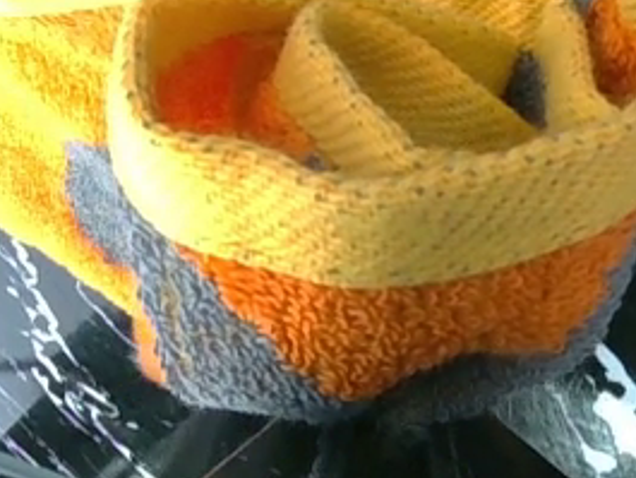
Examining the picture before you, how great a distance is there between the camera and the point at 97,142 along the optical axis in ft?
0.59

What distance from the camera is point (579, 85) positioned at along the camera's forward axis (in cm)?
9.4

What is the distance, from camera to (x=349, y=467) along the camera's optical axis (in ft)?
0.35

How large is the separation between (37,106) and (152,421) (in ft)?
0.50

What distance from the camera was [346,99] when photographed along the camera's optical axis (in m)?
0.09

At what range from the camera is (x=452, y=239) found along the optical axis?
0.260 ft

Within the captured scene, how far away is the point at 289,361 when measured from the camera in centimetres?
9.3

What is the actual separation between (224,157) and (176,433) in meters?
0.23

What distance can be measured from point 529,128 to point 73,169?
0.12m

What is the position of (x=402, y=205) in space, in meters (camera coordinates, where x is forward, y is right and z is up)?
(0.076, 0.007, 0.003)

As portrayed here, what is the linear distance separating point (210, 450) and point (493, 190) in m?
0.04

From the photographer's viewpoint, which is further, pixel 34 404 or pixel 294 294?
pixel 34 404

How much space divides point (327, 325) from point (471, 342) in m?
0.01

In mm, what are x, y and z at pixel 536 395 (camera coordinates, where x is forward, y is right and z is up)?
(175, 41, -29)

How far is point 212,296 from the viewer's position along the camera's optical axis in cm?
9.0

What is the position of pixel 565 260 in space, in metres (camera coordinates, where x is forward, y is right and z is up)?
(0.084, 0.023, -0.002)

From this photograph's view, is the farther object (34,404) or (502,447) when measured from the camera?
(34,404)

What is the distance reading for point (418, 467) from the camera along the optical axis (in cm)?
10.5

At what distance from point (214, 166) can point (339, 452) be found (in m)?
0.04

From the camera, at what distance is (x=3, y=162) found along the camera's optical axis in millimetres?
210

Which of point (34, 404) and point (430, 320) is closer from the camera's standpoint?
point (430, 320)
